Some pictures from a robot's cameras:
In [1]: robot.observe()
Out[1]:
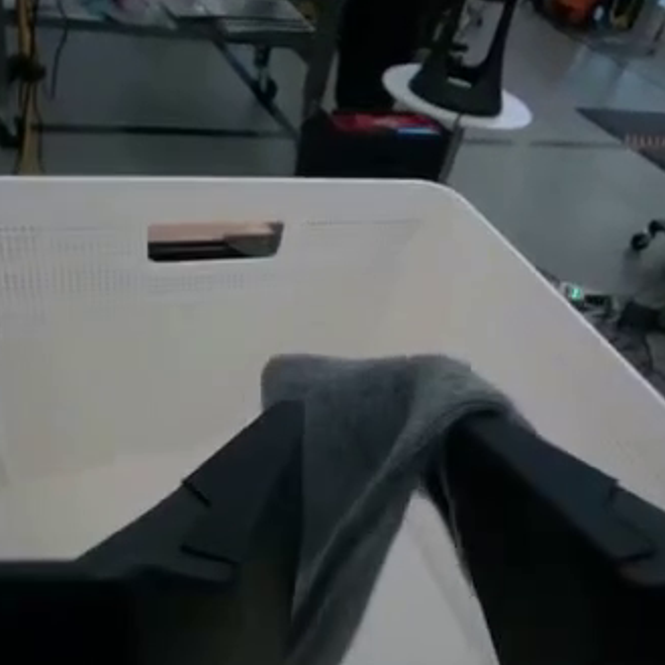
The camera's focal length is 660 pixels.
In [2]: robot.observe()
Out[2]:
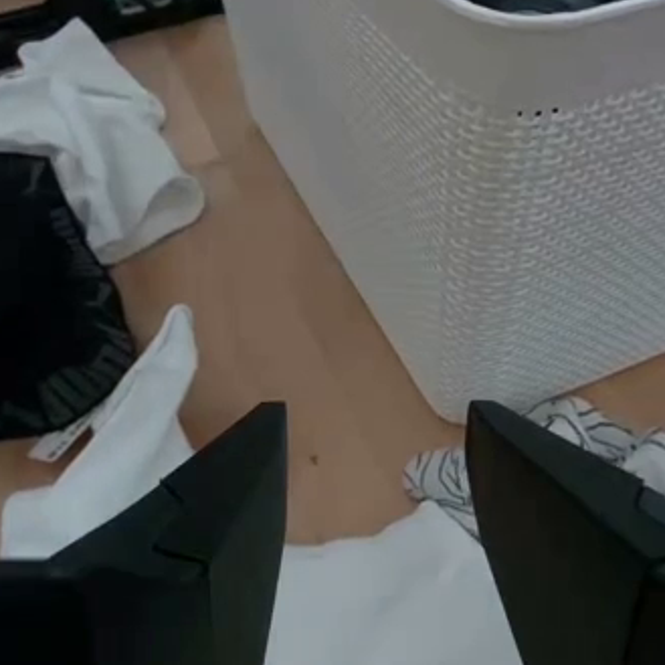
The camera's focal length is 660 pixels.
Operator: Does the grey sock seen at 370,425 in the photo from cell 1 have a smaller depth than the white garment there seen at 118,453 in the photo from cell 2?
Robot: Yes.
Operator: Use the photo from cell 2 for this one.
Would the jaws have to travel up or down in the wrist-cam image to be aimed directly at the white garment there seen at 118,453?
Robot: down
